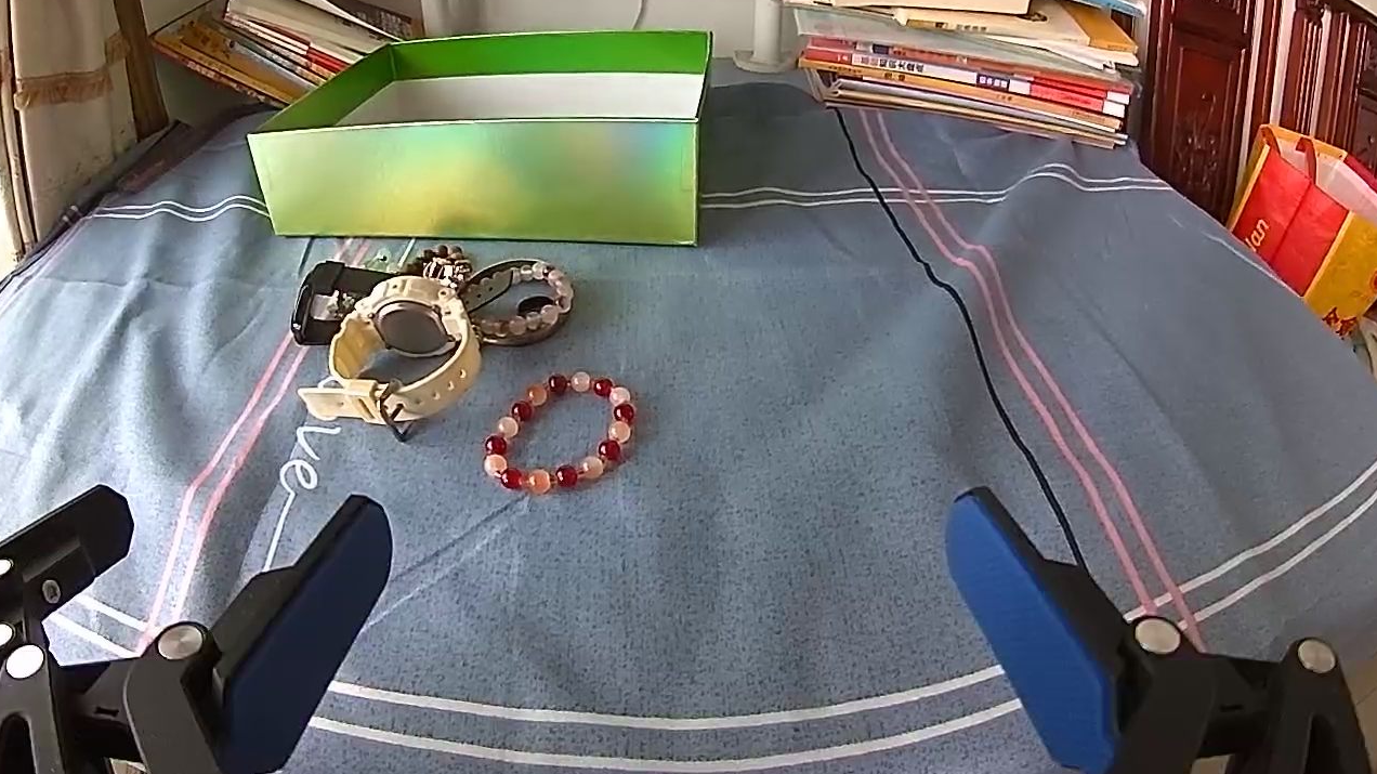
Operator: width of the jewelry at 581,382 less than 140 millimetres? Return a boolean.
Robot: True
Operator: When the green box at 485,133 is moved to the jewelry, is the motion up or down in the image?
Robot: Down
